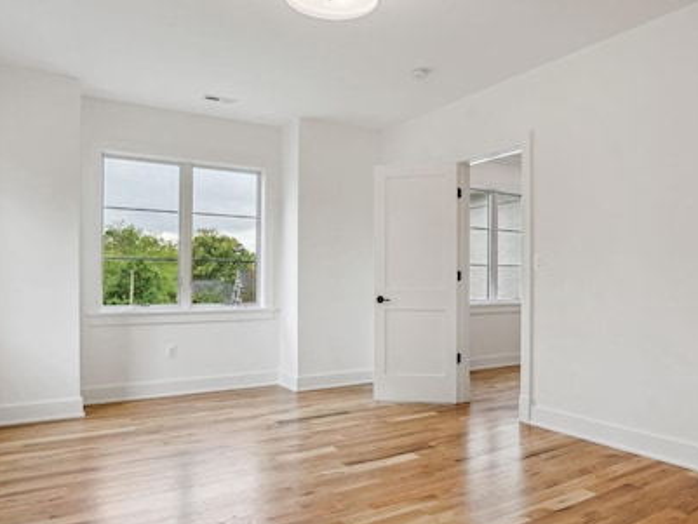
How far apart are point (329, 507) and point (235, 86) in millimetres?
3366

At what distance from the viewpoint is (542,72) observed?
3.97m

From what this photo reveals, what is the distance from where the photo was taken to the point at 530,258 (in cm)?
399

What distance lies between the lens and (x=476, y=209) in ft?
23.2

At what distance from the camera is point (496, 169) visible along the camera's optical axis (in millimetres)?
7012

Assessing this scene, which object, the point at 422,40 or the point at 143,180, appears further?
the point at 143,180

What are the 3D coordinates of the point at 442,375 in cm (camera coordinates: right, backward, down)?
(83, -477, 100)

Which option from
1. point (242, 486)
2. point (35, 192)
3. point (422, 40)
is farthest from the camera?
point (35, 192)

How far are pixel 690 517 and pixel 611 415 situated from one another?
1122mm

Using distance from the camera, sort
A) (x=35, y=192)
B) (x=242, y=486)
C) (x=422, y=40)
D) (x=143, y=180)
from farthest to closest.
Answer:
(x=143, y=180), (x=35, y=192), (x=422, y=40), (x=242, y=486)

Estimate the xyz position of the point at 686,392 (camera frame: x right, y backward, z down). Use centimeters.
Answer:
(192, -296, 74)

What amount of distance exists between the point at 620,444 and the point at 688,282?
1088 millimetres

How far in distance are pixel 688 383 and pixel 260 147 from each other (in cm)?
435

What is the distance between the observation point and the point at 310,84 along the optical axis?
4.53m

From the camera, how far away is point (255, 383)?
18.3 ft

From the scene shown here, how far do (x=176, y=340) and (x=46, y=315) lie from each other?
1.15 meters

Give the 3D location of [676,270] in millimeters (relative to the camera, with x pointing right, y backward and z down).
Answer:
(1885, -3056, 50)

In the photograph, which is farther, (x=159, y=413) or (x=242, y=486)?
(x=159, y=413)

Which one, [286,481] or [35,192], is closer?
[286,481]

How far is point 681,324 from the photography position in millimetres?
3015

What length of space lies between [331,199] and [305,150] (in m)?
0.52

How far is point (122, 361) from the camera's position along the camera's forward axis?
5.05m

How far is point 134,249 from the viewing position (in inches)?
206
